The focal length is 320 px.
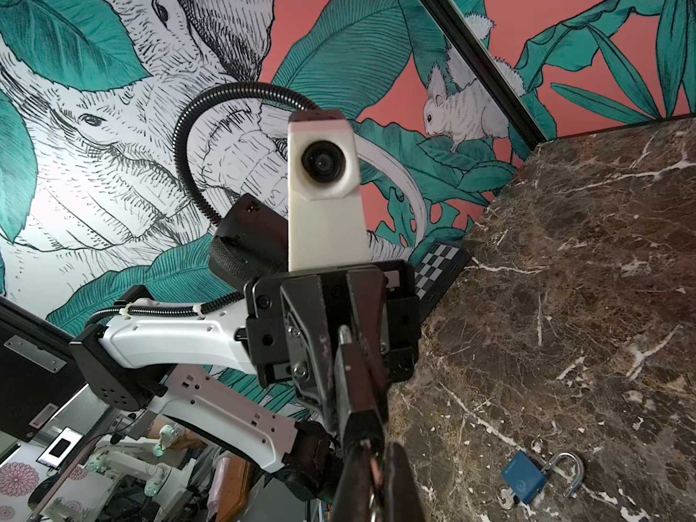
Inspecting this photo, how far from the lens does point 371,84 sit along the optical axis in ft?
2.36

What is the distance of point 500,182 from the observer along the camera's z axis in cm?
80.9

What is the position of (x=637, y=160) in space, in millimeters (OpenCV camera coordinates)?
(449, -145, 473)

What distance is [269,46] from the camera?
675 mm

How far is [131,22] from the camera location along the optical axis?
2.074 feet

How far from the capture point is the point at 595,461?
287 mm

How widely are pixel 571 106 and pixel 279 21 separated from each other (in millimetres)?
607

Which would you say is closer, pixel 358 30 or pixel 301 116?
pixel 301 116

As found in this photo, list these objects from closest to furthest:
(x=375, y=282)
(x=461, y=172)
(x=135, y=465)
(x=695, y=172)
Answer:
(x=375, y=282) → (x=695, y=172) → (x=461, y=172) → (x=135, y=465)

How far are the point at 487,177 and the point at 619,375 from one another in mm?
578

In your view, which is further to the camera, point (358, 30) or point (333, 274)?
point (358, 30)

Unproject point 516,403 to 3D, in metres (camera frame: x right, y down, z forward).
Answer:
(0.216, 0.170, 0.389)

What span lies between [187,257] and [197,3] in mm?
452

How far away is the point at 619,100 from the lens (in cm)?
54.9

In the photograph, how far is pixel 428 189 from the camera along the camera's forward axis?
779mm

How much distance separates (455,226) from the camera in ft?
2.65

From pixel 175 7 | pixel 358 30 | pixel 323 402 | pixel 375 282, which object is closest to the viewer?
pixel 323 402

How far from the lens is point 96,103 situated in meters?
0.65

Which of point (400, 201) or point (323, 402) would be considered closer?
point (323, 402)

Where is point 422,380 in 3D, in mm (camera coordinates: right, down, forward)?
(135, 201, 564)

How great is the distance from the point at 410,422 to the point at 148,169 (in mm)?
671

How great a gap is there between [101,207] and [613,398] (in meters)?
0.88

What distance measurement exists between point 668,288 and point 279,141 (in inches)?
26.75
